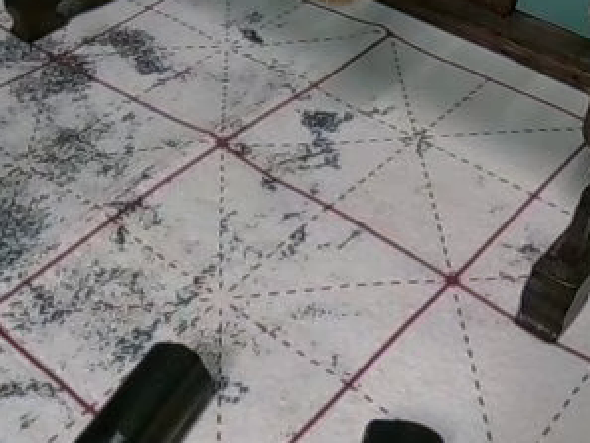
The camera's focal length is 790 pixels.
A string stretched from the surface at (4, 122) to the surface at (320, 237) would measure 5.3 in.
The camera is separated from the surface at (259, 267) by 9.7 in.
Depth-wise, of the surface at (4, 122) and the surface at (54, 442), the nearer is the surface at (54, 442).
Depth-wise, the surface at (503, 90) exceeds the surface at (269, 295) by 2.8 in.
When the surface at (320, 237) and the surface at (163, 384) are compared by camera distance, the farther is the surface at (320, 237).
